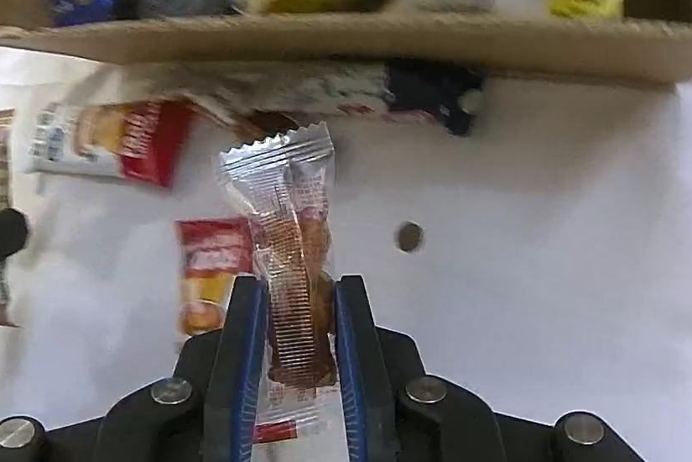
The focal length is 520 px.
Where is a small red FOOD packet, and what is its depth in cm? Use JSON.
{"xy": [135, 143], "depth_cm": 22.5}
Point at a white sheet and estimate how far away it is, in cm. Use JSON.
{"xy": [573, 291], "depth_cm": 15.2}
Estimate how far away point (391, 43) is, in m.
0.15
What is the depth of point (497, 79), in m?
0.18
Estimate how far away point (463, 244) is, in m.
0.17
